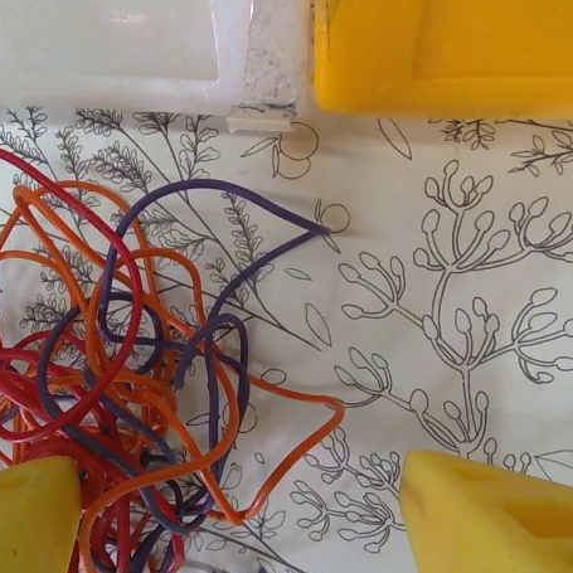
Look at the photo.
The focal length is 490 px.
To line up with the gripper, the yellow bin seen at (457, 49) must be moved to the left in this image.
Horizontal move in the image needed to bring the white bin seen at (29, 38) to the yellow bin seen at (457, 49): right.
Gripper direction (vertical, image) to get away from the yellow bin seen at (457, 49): down.
